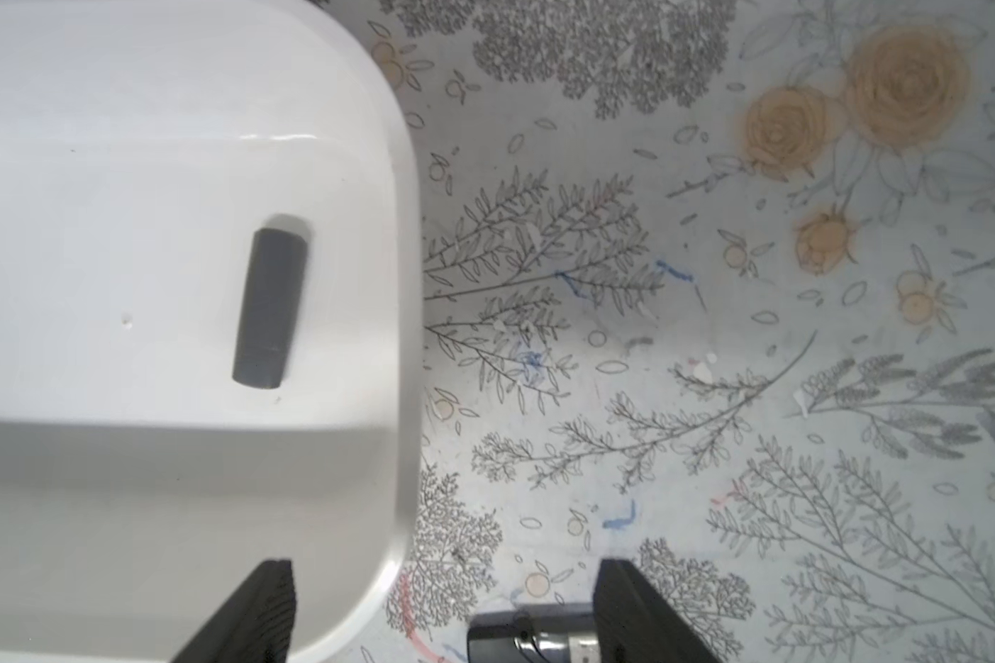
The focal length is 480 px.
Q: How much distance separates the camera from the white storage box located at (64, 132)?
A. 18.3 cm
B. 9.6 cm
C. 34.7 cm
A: A. 18.3 cm
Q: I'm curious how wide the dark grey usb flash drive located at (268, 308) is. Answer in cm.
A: 2.1 cm
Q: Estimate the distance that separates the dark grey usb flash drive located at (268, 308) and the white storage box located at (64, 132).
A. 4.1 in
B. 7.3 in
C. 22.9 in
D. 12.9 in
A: A. 4.1 in
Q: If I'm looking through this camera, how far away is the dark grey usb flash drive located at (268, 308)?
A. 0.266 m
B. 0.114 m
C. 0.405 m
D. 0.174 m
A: D. 0.174 m
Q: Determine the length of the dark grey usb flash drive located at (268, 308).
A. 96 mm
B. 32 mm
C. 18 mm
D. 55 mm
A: D. 55 mm
